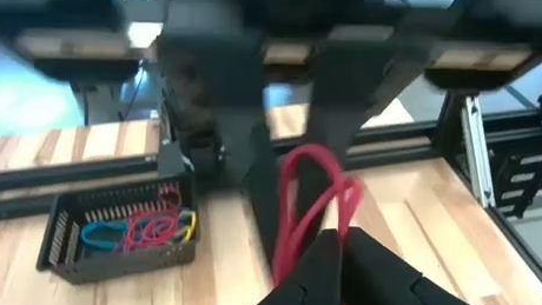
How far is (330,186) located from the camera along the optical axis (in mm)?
114

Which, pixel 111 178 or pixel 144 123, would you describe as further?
pixel 144 123

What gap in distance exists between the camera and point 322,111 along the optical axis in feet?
0.390

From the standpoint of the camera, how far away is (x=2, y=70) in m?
2.705

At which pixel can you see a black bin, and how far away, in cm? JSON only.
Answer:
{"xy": [124, 233], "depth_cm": 47.5}

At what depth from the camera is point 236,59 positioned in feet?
0.366

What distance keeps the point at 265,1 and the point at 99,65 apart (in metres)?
0.072

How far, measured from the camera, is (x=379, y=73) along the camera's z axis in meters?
0.119

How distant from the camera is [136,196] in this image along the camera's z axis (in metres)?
0.498

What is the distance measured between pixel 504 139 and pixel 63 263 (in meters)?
0.630

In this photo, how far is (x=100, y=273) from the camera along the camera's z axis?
416mm

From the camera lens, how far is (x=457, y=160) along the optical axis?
55.6 centimetres

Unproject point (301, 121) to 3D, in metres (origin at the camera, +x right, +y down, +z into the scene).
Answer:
(0.053, -0.052, 0.655)

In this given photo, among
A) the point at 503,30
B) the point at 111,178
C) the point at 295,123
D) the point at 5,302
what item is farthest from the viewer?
the point at 295,123

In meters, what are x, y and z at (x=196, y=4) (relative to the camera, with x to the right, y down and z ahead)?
(-0.021, -0.043, 0.116)

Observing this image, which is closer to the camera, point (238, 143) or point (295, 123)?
point (238, 143)

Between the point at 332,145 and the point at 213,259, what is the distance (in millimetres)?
363

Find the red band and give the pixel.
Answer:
[342, 213]

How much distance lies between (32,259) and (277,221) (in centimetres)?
45.1
